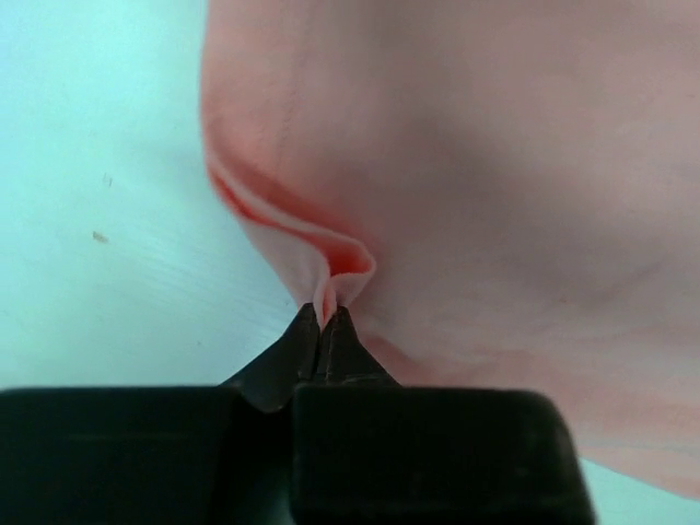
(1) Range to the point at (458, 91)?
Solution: 10.4 centimeters or so.
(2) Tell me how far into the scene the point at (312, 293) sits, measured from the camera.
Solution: Estimated at 15.6 centimeters.
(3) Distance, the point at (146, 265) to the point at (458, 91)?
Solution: About 13.1 centimeters.
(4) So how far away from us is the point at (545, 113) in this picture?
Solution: About 10.3 centimeters.
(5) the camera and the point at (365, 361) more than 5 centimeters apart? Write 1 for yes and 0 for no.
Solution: 1
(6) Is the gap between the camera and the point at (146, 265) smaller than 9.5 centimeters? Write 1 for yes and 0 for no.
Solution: 0
